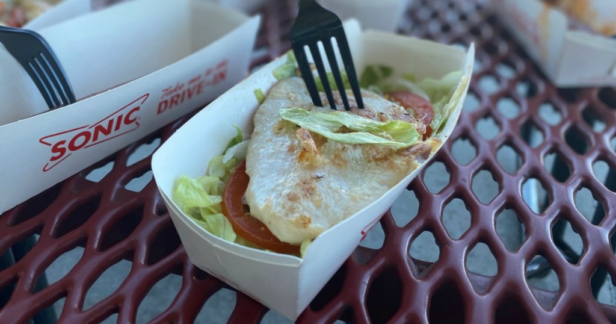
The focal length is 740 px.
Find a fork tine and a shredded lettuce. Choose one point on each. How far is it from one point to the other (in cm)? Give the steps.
Fork tine: pixel (349, 66), depth ≈ 41.2 cm
Shredded lettuce: pixel (353, 123), depth ≈ 38.4 cm
Difference in the image plane ≈ 3.4 cm
Depth difference = 41.2 - 38.4 = 2.8 cm
Straight-line distance = sqrt(difference in the image plane^2 + depth difference^2) = sqrt(3.4^2 + 2.8^2) = 4.4 cm
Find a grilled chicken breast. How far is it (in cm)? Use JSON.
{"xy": [319, 166], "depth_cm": 35.5}
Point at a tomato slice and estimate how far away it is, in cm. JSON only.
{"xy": [247, 220], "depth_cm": 35.3}
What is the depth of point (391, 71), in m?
0.488
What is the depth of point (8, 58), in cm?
41.5
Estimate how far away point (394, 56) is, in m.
0.484
